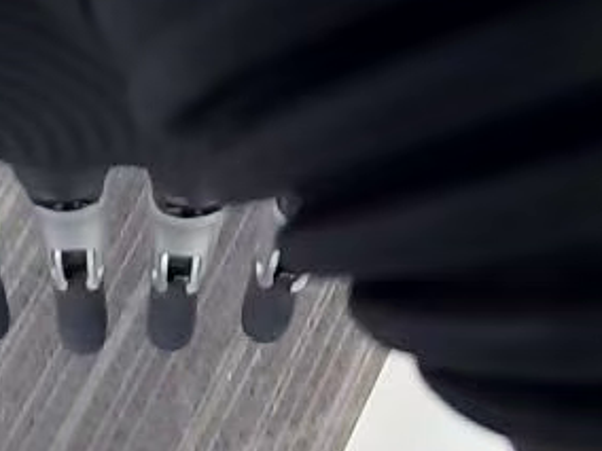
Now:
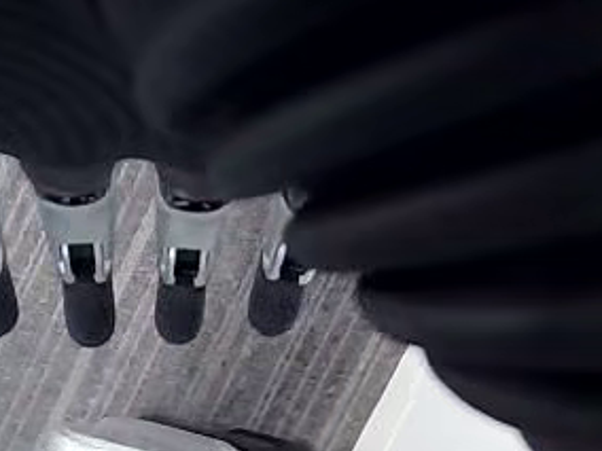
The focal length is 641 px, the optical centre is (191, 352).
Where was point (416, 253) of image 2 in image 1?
on the gripper
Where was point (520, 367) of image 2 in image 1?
on the gripper
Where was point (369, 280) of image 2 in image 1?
on the gripper
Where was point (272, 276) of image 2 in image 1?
on the gripper
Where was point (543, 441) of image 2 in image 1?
on the gripper
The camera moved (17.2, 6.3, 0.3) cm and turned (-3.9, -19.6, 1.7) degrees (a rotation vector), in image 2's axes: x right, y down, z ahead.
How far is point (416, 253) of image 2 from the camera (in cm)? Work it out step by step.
In image 1: it moves with the camera, so can't triangulate
Estimated depth ≈ 6.1 cm
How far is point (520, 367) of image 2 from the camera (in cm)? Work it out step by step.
In image 1: it moves with the camera, so can't triangulate
Estimated depth ≈ 6.2 cm
